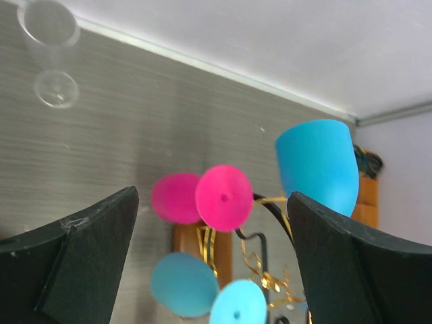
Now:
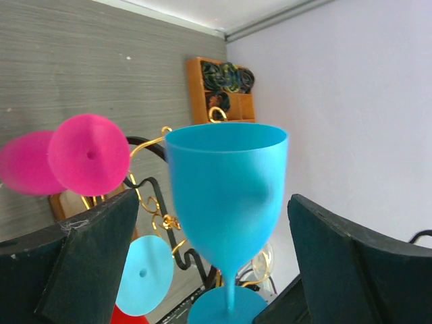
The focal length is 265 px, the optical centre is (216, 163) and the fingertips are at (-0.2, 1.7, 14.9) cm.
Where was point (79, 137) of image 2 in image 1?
[219, 182]
